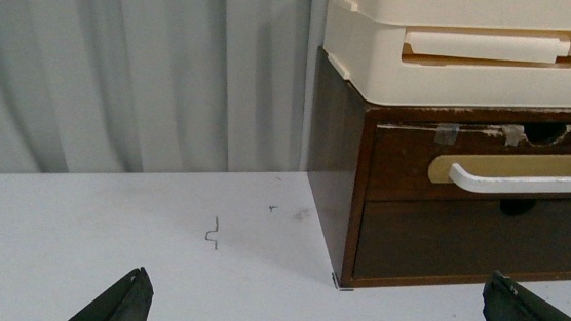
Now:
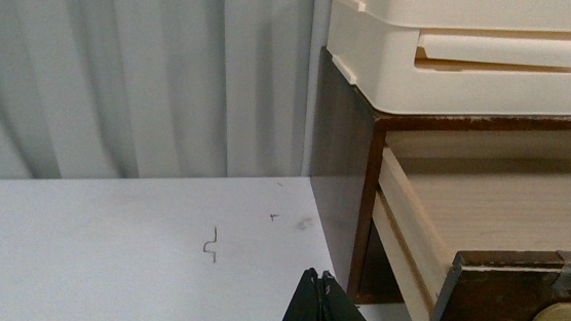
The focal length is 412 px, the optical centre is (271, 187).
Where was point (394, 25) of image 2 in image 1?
[383, 23]
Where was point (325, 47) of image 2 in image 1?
[321, 46]
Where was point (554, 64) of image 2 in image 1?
[530, 59]
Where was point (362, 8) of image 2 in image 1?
[354, 9]
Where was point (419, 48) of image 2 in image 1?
[406, 44]
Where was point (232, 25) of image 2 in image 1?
[233, 25]
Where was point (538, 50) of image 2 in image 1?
[515, 47]
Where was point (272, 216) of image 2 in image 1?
[271, 208]
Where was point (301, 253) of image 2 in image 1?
[298, 242]
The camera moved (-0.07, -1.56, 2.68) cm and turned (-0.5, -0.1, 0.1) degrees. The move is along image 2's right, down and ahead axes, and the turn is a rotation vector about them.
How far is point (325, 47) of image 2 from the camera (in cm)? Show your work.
In image 1: (321, 46)
Lens distortion: small
Without the rotation = (321, 46) rotated by (0.5, 0.1, -0.1) degrees = (322, 42)
Disparity in y = 42 - 47 = -5 px, too small to triangulate
Depth by eye ≈ 54.6 cm
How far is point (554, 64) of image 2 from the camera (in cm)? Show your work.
In image 1: (530, 59)
Lens distortion: small
Without the rotation = (530, 59) rotated by (0.5, 0.1, -0.1) degrees = (531, 54)
Disparity in x = 531 - 554 = -23 px
Pixels from centre = 531 - 271 = 260 px
Depth = (focal length * move right - pixels from centre * move ahead) / disparity = (412 * (-0.07) - 260 * 2.68) / (-23) = (-28.84 - 696.8) / (-23) = -725.64 / (-23) = 31.5 cm
